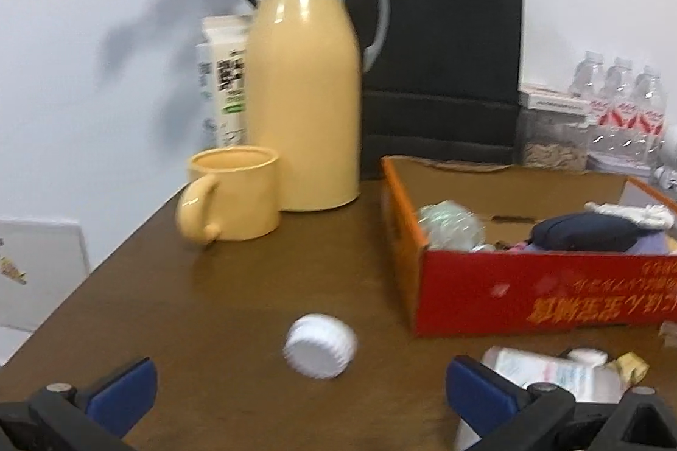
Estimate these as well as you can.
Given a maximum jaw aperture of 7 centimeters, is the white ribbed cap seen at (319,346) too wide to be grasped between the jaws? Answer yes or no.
No.
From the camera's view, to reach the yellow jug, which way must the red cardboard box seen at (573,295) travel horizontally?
Left.
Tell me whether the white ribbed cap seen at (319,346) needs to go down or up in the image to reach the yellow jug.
Up.
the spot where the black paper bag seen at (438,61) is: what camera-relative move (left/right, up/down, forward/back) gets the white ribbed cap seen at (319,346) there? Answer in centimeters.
Right 17.8 centimeters; up 31.6 centimeters; forward 31.3 centimeters.
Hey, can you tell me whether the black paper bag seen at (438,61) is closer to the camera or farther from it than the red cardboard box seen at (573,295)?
Farther.
